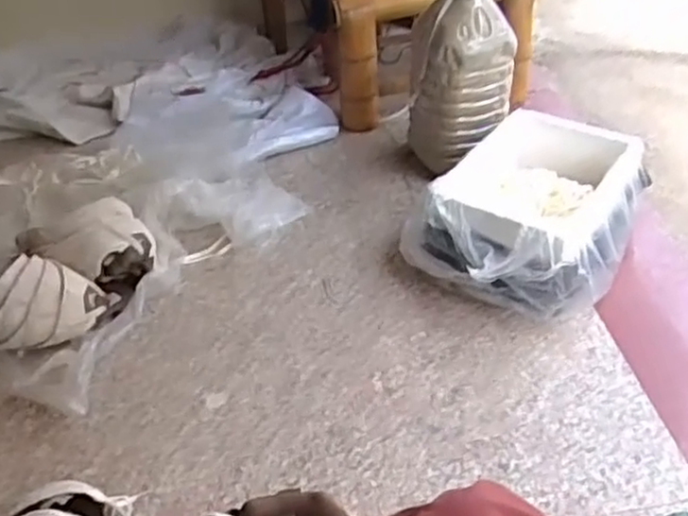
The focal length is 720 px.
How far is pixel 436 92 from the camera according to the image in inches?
55.09

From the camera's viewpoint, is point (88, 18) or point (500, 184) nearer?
point (500, 184)

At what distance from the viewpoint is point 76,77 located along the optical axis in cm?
188.4

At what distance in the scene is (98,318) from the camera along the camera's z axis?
1.173 m

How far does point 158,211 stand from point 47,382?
397 mm

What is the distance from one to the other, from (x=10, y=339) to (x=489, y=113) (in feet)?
3.126

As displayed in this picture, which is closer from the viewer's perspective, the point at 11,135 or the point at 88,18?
the point at 11,135

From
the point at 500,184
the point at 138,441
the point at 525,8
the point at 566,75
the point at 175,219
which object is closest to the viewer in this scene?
the point at 138,441

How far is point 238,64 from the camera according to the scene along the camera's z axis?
1.928 m

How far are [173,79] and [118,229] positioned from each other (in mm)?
703

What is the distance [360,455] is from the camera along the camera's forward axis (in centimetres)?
97.7

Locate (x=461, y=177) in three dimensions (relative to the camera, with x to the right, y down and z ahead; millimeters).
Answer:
(202, -139, 1224)

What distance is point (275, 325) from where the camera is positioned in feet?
3.911

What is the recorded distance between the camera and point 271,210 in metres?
1.407

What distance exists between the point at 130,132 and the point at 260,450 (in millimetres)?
946

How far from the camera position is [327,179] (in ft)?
5.009

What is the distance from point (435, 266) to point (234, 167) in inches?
20.44

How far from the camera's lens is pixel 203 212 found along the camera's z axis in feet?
4.524

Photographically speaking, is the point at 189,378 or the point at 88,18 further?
the point at 88,18

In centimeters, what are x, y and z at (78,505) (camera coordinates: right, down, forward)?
(-32.3, 30.1, 87.5)

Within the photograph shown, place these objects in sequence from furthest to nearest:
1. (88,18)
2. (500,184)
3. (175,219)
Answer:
(88,18) → (175,219) → (500,184)

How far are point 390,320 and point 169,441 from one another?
1.291 ft

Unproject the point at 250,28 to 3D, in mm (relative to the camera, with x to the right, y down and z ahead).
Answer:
(-277, -681, 2130)
